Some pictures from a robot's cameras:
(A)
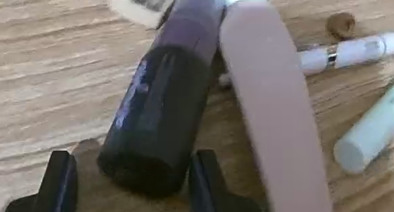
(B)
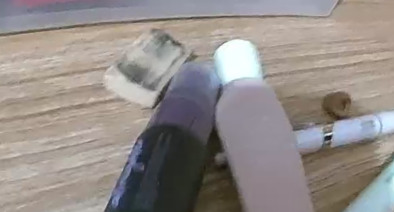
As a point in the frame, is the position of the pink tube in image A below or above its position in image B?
above
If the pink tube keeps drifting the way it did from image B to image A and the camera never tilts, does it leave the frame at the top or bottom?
top
